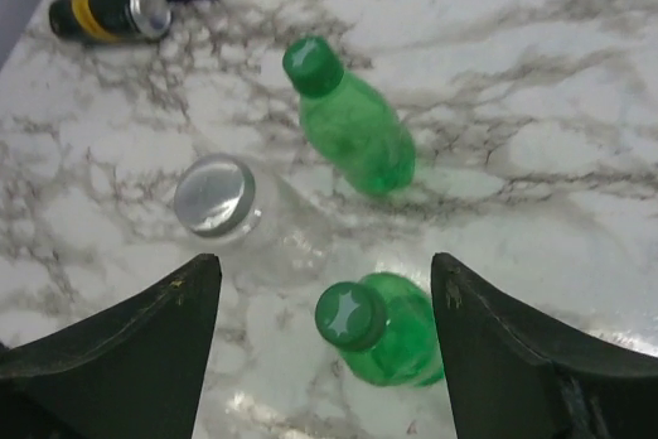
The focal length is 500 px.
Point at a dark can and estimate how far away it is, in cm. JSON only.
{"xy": [111, 14], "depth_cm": 54.0}
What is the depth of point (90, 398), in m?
0.074
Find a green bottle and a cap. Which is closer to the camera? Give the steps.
Green bottle: pixel (349, 124), depth ≈ 30.3 cm
Cap: pixel (310, 63), depth ≈ 26.9 cm
Depths: 26.9 < 30.3
Answer: cap
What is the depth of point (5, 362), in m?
0.073
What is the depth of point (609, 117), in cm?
36.1
